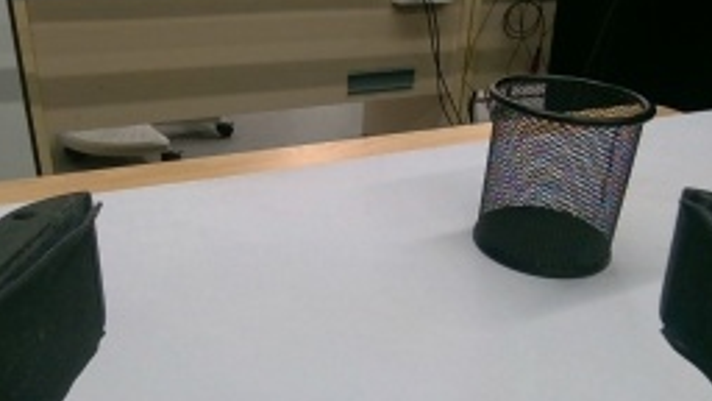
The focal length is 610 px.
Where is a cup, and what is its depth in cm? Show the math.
Location: (565, 118)
Endpoints: (489, 161), (625, 191)
Size in the image = sqrt((625 - 489)**2 + (191 - 161)**2) = 139 px
Actual size ~ 7.5 cm
Depth = focal length * actual size / size in the image = 610 * 7.5 / 139 = 32.9 cm
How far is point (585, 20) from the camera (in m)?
1.489
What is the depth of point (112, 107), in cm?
145.4
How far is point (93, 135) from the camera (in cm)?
201.2
